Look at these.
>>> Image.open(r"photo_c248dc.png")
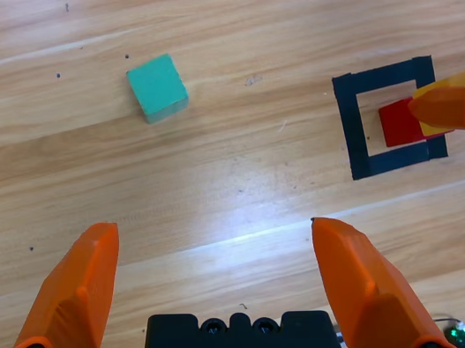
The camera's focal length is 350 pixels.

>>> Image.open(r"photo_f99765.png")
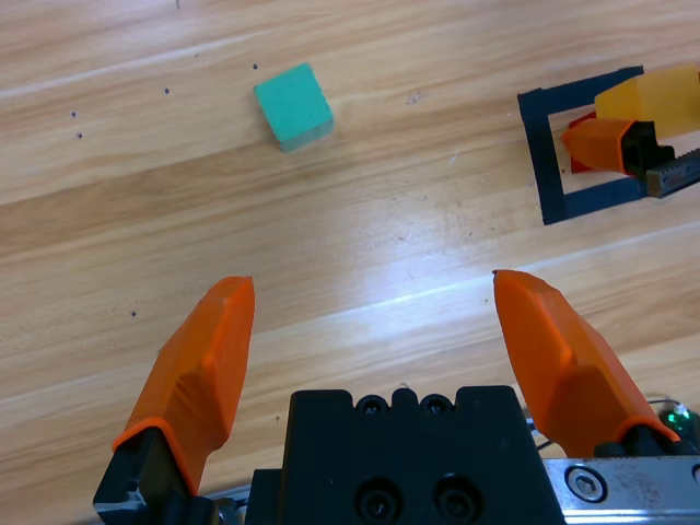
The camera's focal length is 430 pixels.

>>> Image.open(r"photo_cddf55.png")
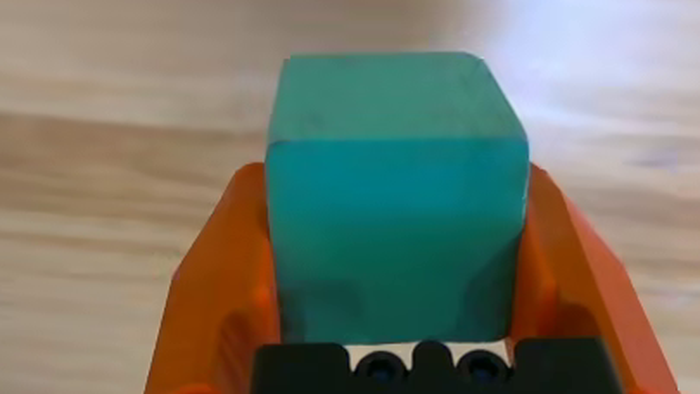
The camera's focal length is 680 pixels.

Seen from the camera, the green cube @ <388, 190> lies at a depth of 10.7 centimeters.
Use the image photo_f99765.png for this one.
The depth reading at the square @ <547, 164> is 33.3 centimeters.
